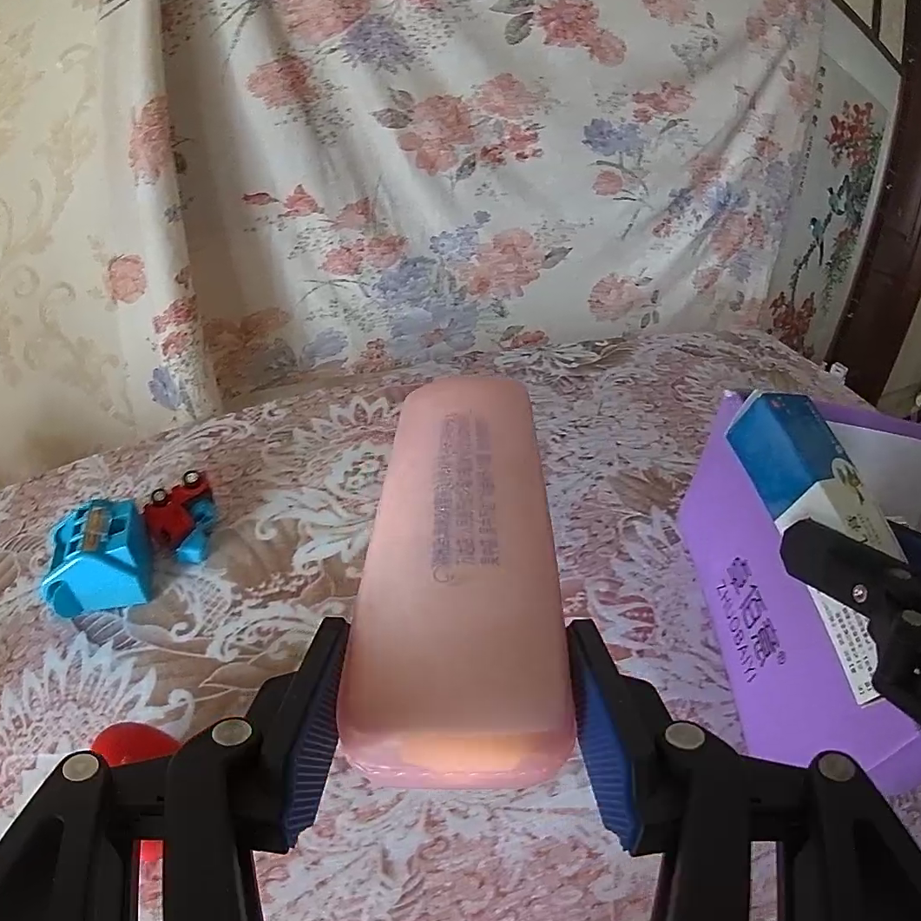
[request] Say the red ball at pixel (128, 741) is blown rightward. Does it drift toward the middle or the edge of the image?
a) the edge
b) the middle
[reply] b
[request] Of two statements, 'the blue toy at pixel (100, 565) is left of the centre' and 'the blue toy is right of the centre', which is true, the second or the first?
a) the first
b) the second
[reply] a
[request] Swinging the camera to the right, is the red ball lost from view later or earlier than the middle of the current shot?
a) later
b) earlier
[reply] b
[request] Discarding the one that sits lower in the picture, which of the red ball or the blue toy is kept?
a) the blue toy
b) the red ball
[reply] a
